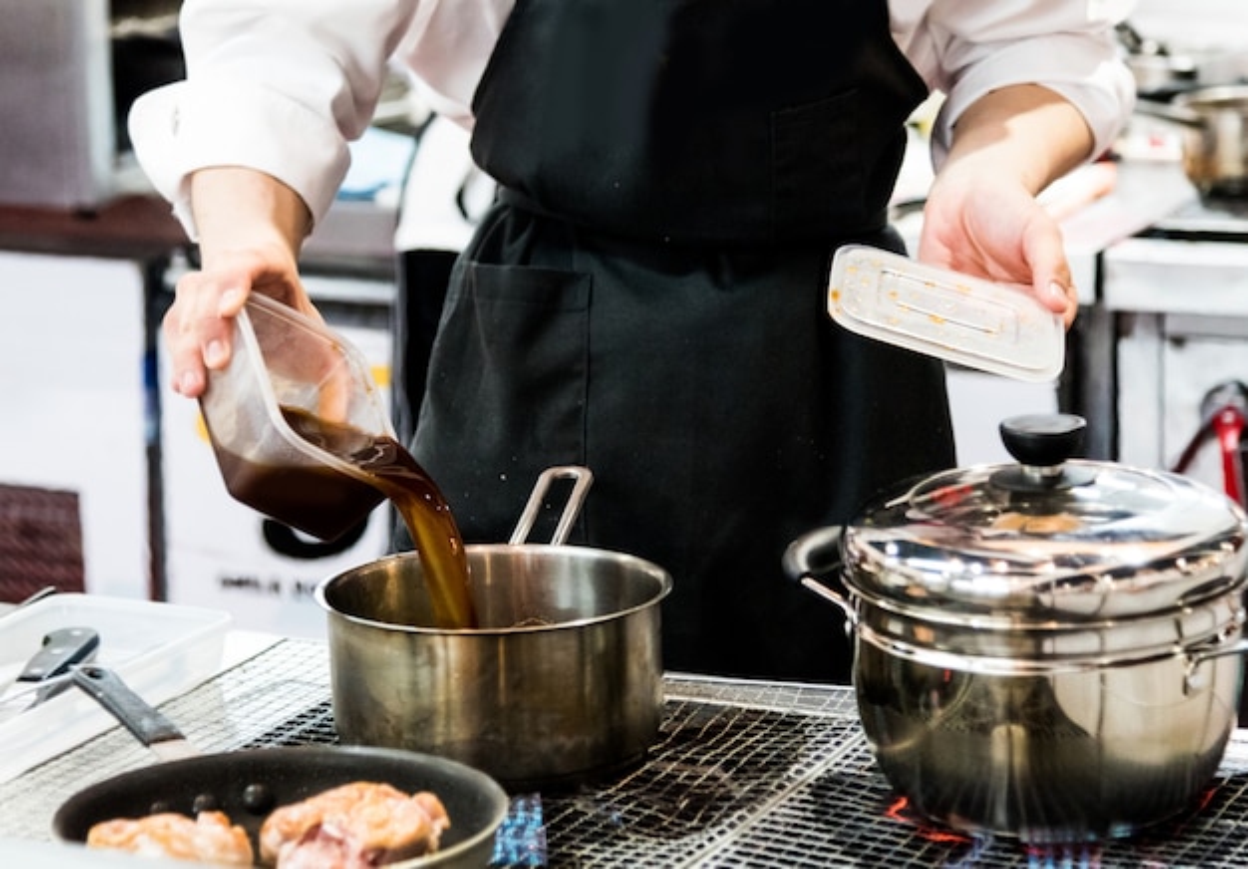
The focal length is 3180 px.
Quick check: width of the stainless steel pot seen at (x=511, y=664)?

0.19 meters

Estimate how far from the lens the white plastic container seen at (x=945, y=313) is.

1.95 meters

